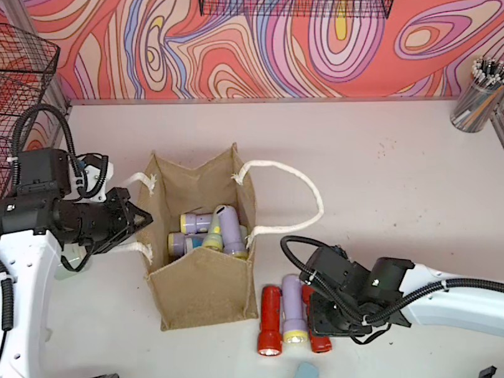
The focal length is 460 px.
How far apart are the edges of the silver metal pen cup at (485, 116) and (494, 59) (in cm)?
13.8
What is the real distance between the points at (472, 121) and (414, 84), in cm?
18.3
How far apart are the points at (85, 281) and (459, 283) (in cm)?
70.8
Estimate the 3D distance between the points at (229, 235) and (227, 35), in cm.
50.3
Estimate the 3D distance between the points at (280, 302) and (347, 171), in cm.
36.0
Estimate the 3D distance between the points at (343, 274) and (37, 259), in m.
0.397
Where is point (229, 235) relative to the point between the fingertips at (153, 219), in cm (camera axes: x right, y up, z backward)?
12.1, -4.4, -9.1
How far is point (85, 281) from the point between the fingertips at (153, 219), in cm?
27.8
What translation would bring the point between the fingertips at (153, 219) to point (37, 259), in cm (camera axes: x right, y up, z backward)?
-5.7, 0.3, 27.9
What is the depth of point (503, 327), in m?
0.490
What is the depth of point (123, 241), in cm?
69.4
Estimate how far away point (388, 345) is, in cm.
83.7
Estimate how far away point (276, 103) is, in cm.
127.1
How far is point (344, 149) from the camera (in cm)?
112.6
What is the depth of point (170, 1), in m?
1.040
